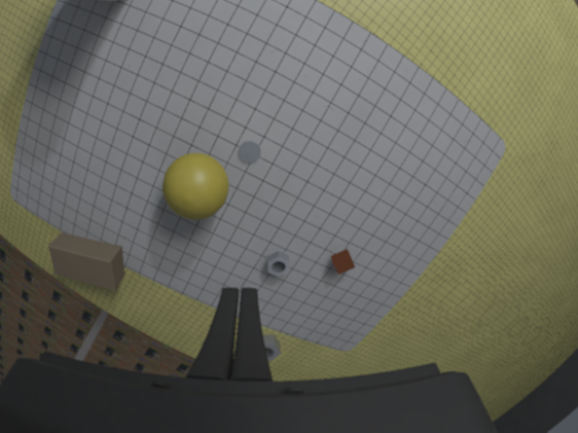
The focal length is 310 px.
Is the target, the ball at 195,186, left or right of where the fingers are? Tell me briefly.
The side of the gripper that the ball at 195,186 is on is the left.
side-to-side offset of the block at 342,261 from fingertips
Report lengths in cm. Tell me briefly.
Measured sideways from the fingers, the position of the block at 342,261 is 10.2 cm right.
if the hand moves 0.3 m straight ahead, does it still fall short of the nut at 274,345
No.
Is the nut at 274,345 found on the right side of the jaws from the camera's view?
Yes.
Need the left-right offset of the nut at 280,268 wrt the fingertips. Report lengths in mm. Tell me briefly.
The off-center distance of the nut at 280,268 from the gripper centerline is 28 mm right.
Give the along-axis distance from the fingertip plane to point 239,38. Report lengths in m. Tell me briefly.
Along where the gripper points, the separation between its tips and point 239,38 is 0.224 m.
